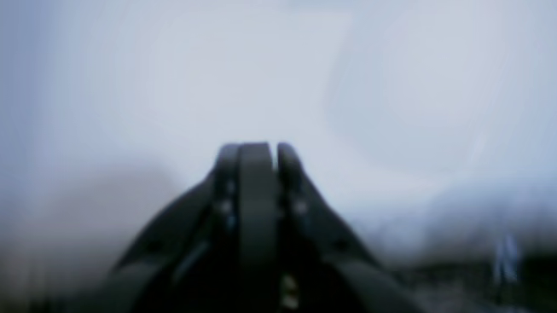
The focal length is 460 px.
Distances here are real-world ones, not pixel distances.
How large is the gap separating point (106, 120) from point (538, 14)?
162 millimetres

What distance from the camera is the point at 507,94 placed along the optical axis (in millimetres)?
174

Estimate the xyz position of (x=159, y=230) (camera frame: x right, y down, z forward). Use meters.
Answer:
(-0.023, 0.015, 0.088)

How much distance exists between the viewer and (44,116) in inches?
6.85

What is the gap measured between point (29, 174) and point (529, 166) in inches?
7.37

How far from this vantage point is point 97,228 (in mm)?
173

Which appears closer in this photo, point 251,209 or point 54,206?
point 251,209

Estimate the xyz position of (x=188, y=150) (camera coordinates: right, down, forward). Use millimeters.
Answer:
(-33, -2, 171)

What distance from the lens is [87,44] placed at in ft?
0.570

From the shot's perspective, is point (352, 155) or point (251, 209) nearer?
point (251, 209)

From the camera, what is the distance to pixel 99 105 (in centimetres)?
17.4

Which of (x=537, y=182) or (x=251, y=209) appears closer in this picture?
(x=251, y=209)

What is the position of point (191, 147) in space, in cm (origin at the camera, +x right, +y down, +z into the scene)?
(-3.2, -0.3, 17.1)

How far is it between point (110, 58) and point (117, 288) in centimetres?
12.1

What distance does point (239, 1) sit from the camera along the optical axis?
0.560 feet

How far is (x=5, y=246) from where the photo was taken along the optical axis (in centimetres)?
17.6

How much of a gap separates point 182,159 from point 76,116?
0.044 metres

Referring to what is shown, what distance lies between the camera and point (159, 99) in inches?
6.81

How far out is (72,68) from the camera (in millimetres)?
173

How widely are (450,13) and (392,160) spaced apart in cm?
5.8
